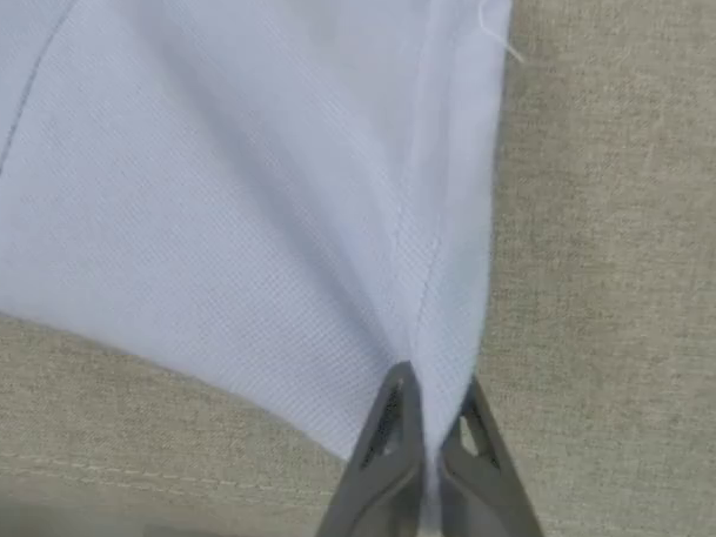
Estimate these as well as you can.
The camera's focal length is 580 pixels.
Distance of the surface at column 653, row 66 relative to the surface at column 611, row 253, in mm? Just the number.
60
Distance of the surface at column 570, row 275 relative to the surface at column 686, row 344, in mm? Just the number.
40
Distance of the surface at column 570, row 229 relative to the surface at column 691, row 248, in mm? Just the number.
37
Which is at less depth: the surface at column 84, row 343 or the surface at column 570, row 275?
surface at column 570, row 275
What is the depth value of the surface at column 691, row 248, in mm? Just the number.
166
What's the camera's distance to the surface at column 570, row 229, in mm? Just the number.
173
At what distance from the camera does the surface at column 611, row 253 appear, in mm? Just the number.
169
